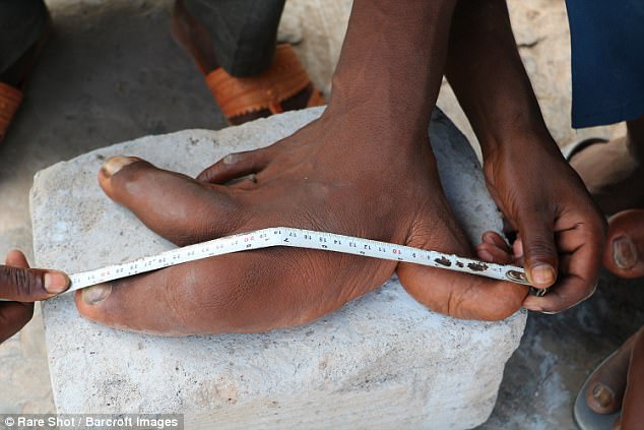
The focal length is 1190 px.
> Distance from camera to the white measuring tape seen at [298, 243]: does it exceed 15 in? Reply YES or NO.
YES
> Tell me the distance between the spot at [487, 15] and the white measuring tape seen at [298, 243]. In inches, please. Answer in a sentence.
The distance from the spot at [487, 15] to the white measuring tape seen at [298, 243] is 9.6 in.
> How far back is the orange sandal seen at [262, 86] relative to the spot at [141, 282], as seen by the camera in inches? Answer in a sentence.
The depth of the orange sandal seen at [262, 86] minus the depth of the spot at [141, 282] comes out to 13.3 in.
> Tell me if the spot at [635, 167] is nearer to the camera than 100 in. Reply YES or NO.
YES
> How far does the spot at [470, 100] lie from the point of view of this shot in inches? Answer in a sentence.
Relative to the camera, the spot at [470, 100] sits at a depth of 34.7 in.
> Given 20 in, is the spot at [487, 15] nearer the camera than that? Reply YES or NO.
NO
